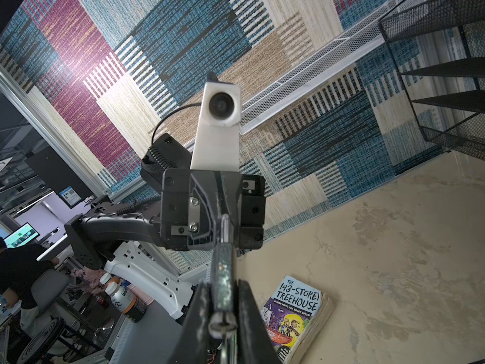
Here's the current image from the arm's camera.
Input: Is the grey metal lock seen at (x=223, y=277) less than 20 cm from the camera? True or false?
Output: True.
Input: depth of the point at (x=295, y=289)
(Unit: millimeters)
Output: 495 mm.
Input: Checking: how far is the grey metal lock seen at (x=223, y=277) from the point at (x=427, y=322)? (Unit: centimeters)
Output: 43.8 cm.
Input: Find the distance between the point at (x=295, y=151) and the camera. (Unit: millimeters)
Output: 669 mm.
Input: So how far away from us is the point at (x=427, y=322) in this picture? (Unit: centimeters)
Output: 35.9 cm.
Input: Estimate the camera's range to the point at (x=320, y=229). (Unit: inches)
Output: 24.8 in.
